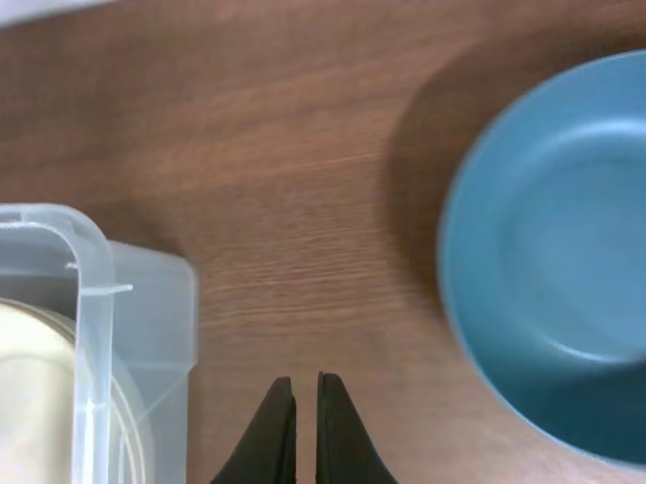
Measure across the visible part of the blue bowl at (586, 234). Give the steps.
Physical size ≈ 19.1 cm
Opposite edges: (584, 66), (584, 451)
Size in pixels = 451 - 66 = 385 px
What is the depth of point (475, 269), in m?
0.252
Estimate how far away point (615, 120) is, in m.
0.244
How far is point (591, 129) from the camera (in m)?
0.247
